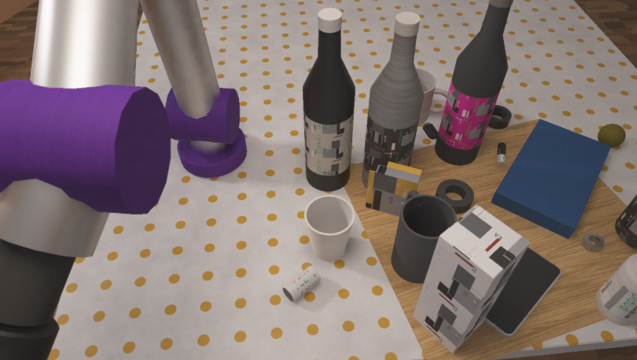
viewer distance to the phone at (522, 292): 65.2 centimetres.
the battery at (301, 283) depth (from camera): 64.6 centimetres.
straight-line distance the box at (467, 275) to the battery at (301, 283): 24.2 centimetres.
larger camera distance the nut at (593, 238) or the box at (467, 275): The nut.
which nearer pixel (357, 147) vs pixel (406, 20): Pixel (406, 20).
deeper of pixel (117, 178) and pixel (589, 298): Pixel (589, 298).
camera-to-pixel (517, 291) distance: 65.4 centimetres.
